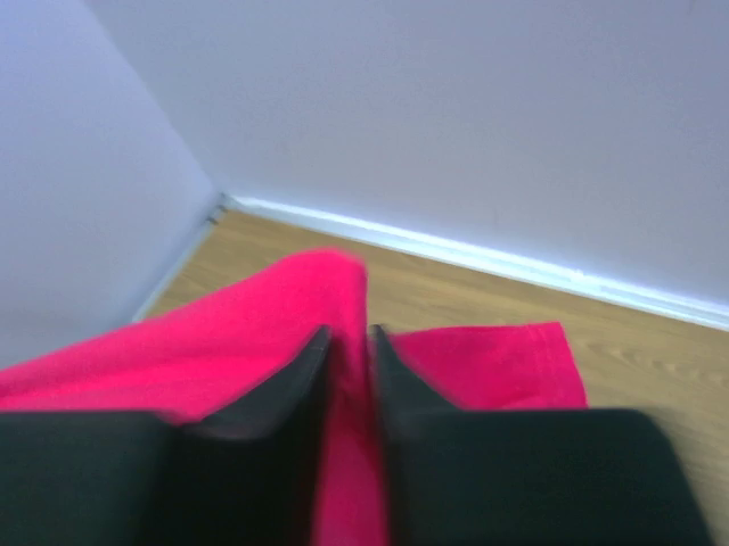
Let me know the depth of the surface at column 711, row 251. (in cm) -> 44.2 cm
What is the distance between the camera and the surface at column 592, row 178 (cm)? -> 43.6 cm
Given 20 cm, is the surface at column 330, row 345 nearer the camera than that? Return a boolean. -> true
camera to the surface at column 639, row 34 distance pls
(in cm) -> 31.7 cm
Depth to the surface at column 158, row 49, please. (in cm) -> 57.4 cm
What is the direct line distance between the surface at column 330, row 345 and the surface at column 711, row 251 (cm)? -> 47.2 cm
